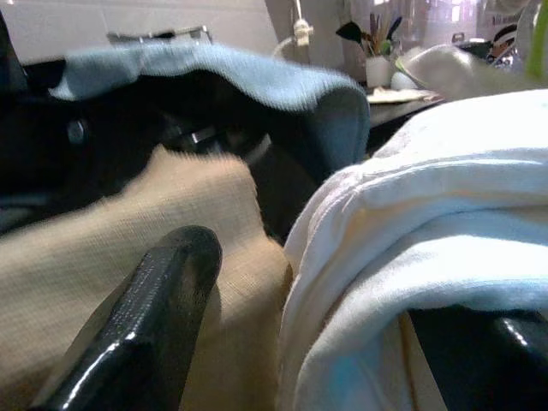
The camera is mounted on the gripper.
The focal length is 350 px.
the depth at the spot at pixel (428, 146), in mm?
84
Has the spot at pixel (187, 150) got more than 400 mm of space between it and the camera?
No.
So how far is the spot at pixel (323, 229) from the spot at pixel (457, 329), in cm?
3.7
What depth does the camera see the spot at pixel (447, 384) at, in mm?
73
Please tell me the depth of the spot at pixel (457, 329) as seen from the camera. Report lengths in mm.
63
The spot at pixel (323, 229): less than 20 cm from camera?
Yes.
